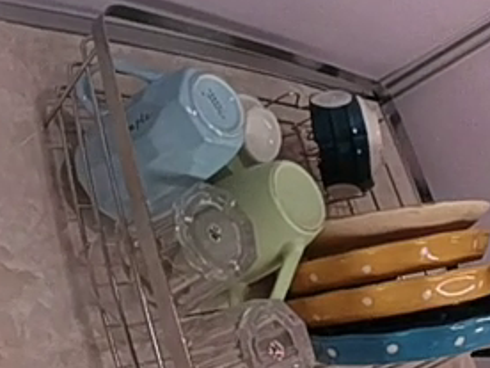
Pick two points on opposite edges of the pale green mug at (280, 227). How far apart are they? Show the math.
Actual size ≈ 8.2 cm
Opposite edges: (261, 163), (294, 274)
Size in pixels = √((294 - 261)² + (274 - 163)²) = 116 px
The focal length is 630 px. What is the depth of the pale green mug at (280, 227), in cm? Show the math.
Depth = focal length × actual size / size in pixels = 630 × 8.2 / 116 = 44.5 cm
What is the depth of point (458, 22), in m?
0.86
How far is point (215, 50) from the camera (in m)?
0.52
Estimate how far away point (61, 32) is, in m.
0.53
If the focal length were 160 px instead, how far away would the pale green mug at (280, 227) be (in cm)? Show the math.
Depth = focal length × actual size / size in pixels = 160 × 8.2 / 116 = 11.3 cm
